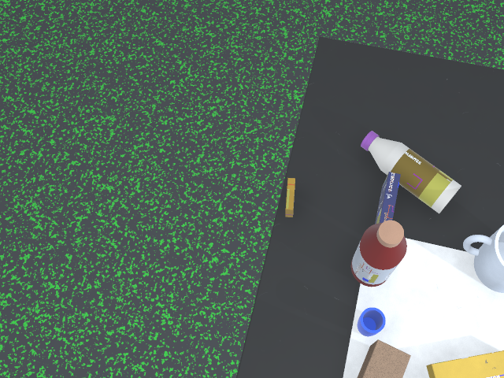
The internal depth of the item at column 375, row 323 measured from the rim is 4.6 cm.
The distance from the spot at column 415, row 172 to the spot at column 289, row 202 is 19.1 cm.
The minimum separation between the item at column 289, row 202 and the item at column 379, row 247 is 10.8 cm.
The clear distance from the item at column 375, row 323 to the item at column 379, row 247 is 3.9 cm.
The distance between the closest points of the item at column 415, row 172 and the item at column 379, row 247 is 9.7 cm.
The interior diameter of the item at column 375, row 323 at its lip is 2.6 cm.
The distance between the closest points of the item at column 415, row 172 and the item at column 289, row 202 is 11.9 cm.
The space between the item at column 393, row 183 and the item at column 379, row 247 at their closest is 1.1 cm.
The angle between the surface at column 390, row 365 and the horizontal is 0 deg.
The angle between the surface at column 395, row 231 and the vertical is 90 deg.
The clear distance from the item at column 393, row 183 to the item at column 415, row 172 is 0.7 cm.
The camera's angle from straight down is 24 deg.
